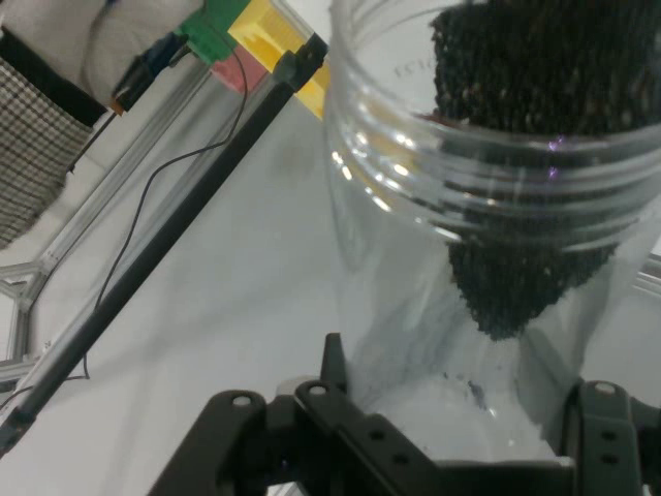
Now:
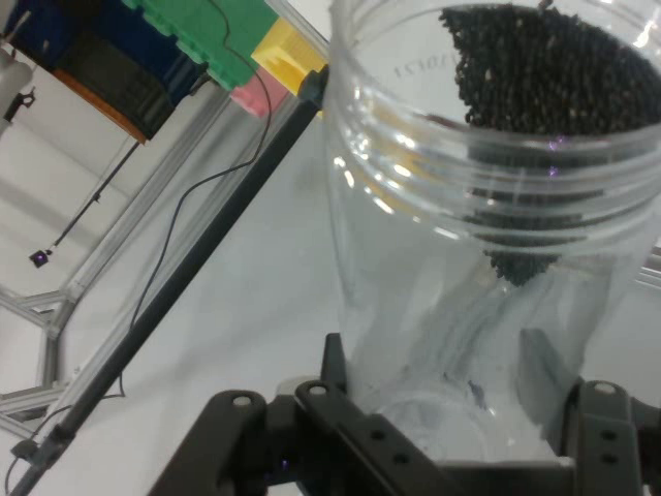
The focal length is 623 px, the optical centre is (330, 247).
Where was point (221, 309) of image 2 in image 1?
[195, 288]
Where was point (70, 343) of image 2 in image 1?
[42, 316]
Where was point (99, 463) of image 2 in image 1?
[67, 439]
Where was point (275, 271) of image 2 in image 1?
[250, 251]
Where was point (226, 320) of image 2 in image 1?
[200, 300]
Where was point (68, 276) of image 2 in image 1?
[42, 248]
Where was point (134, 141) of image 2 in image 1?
[111, 111]
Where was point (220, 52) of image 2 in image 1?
[199, 24]
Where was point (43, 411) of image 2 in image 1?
[13, 385]
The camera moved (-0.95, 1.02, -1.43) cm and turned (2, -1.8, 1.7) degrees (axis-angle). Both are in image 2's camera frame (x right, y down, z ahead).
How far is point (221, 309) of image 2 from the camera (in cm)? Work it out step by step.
Same point in image 1: (195, 288)
Lens distortion: small
With the camera's turn undone = (195, 288) rotated by (-2, 1.8, -1.7) degrees = (217, 313)
Disparity in x = 217 - 221 = -4 px, too small to triangulate
Depth by eye ~ 160.2 cm
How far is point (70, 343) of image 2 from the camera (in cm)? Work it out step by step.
Same point in image 1: (42, 316)
Lens distortion: small
With the camera's turn undone = (42, 316) rotated by (-2, 1.8, -1.7) degrees = (67, 345)
Disparity in x = 67 - 70 = -3 px, too small to triangulate
Depth by eye ~ 263.2 cm
